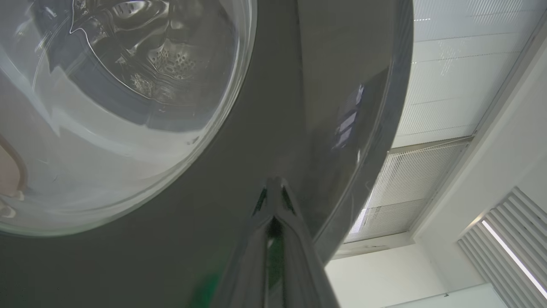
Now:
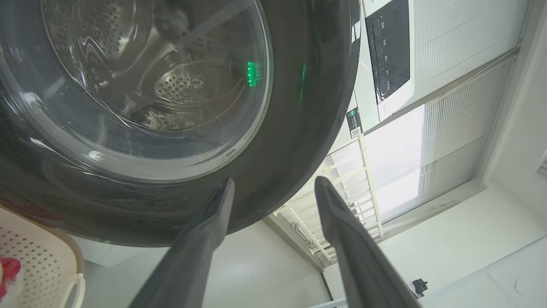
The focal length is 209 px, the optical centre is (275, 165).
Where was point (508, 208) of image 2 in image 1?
[424, 265]
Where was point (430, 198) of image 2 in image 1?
[367, 238]
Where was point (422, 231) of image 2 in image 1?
[350, 264]
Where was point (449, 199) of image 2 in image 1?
[381, 243]
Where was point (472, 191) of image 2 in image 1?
[401, 242]
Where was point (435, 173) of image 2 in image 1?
[377, 216]
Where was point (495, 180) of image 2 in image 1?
[422, 238]
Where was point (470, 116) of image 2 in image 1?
[419, 178]
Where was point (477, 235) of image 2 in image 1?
[393, 280]
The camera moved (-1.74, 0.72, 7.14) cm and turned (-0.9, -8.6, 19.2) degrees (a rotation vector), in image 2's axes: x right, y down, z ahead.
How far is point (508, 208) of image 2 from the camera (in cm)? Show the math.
In image 1: (424, 265)
Lens distortion: too large to triangulate
Depth ~ 202.7 cm
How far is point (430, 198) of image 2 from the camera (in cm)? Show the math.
In image 1: (367, 238)
Lens distortion: small
Without the rotation = (367, 238) rotated by (0.9, 8.6, -19.2) degrees = (427, 198)
Shift in x = 427 - 430 = -3 px, too small to triangulate
Depth ~ 253.4 cm
